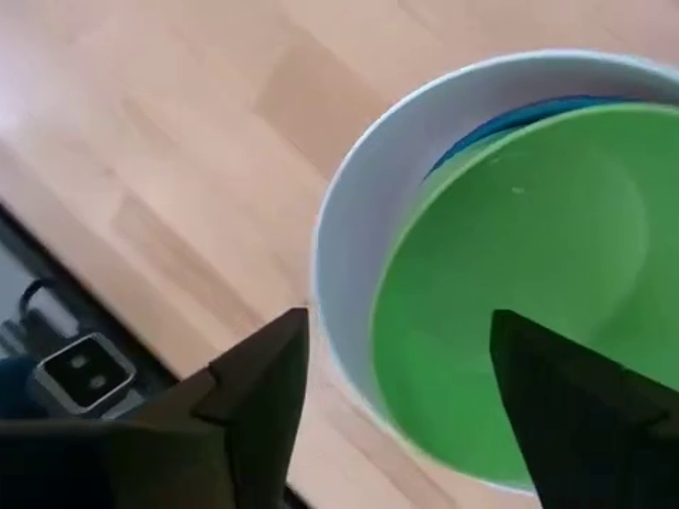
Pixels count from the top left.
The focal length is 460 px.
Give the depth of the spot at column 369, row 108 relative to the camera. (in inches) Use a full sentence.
The distance between the lens and the spot at column 369, row 108 is 8.5 in.
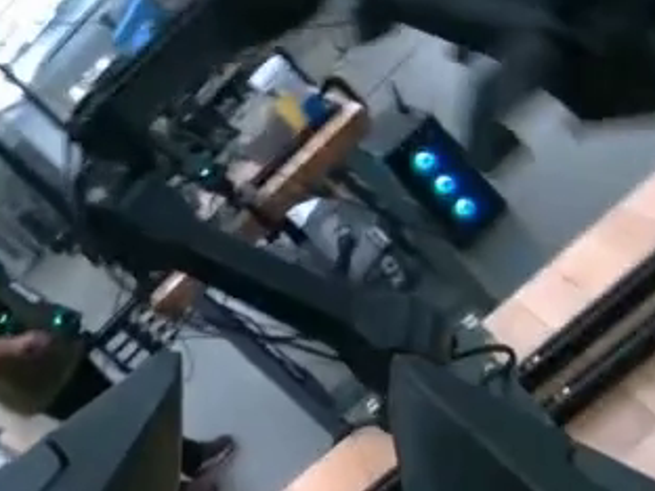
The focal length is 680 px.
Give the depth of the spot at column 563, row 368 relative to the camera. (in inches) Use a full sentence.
The distance between the lens and the spot at column 563, row 368 is 24.9 in.
